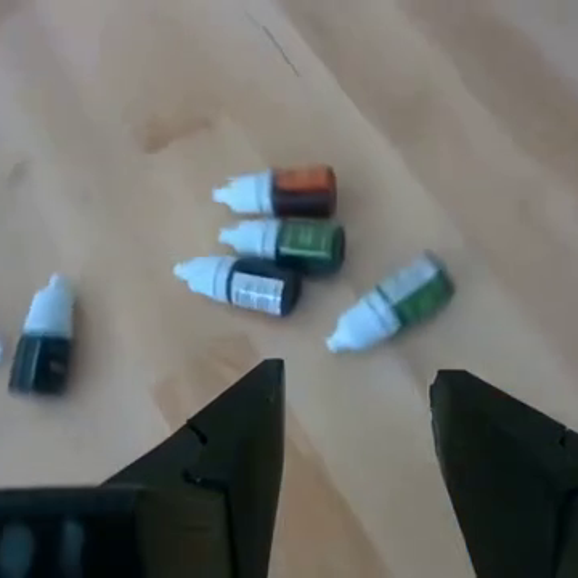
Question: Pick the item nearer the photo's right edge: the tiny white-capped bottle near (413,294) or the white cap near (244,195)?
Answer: The tiny white-capped bottle.

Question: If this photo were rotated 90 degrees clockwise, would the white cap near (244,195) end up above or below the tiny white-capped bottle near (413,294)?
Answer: Above.

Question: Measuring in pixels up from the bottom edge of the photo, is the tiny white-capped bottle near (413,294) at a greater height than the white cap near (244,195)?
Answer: No.

